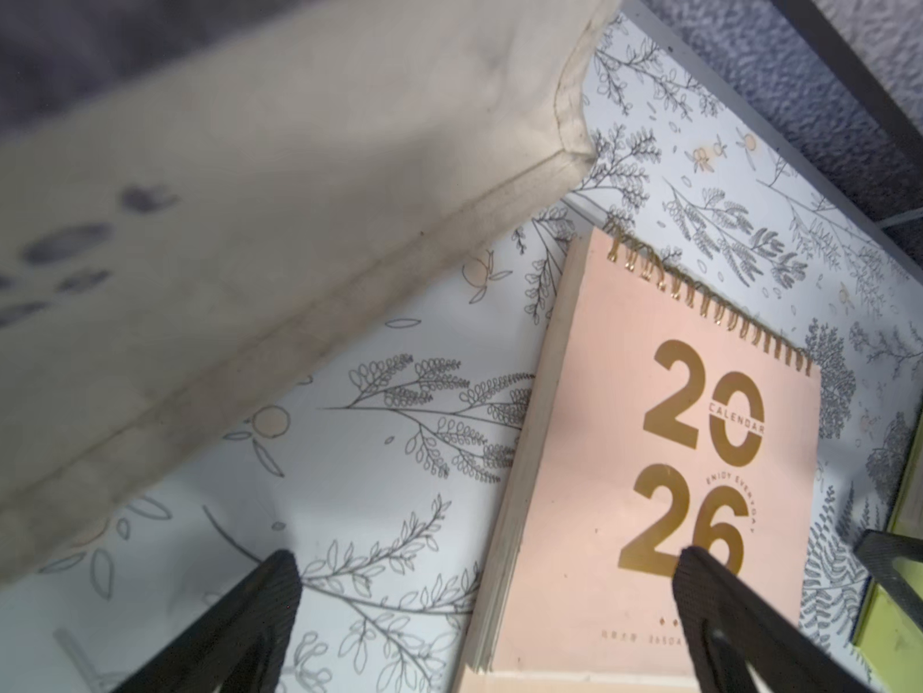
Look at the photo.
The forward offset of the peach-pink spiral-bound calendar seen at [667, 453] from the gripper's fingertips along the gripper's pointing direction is 5.0 centimetres.
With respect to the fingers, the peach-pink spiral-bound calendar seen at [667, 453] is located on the right.
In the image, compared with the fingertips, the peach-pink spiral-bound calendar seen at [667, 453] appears higher.
